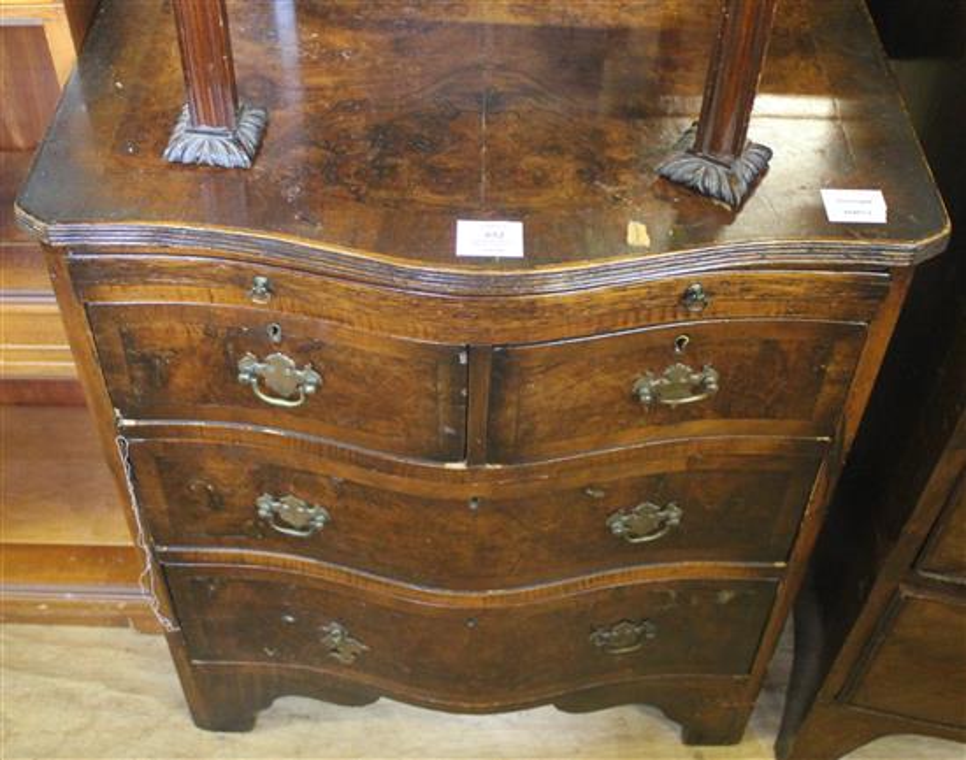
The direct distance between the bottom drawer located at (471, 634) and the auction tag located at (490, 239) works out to 0.53 m.
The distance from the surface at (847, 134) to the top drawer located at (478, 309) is 0.40 m.
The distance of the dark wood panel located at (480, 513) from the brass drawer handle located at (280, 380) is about 0.25 m.
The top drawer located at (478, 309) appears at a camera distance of 1.51 m.
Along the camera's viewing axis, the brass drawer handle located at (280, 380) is 1.60 m out.
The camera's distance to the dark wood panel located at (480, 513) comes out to 1.71 m.
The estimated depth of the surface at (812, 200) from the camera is 1.55 m.
